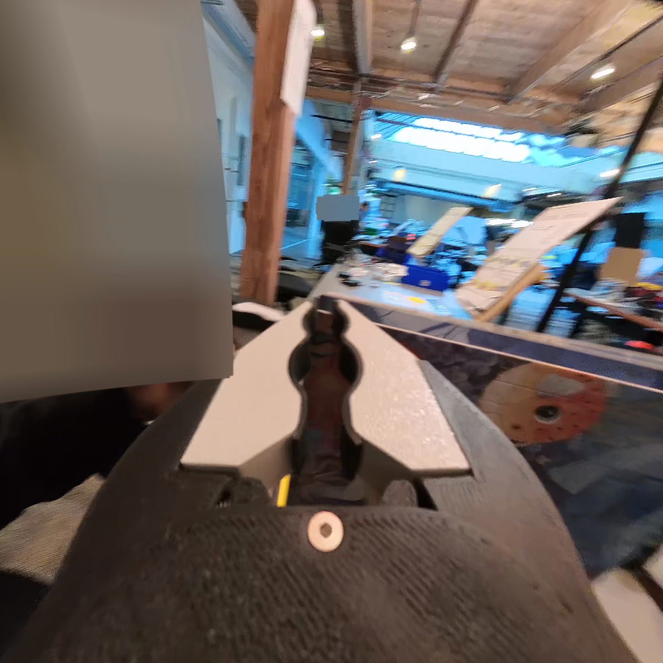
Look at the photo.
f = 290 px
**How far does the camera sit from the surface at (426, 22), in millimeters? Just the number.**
3712

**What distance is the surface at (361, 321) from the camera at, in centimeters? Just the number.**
11.4

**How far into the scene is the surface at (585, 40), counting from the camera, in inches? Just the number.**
125.7

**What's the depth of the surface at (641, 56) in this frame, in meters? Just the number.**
3.723

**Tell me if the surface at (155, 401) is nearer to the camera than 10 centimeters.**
no

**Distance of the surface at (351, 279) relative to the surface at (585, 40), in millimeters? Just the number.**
4227

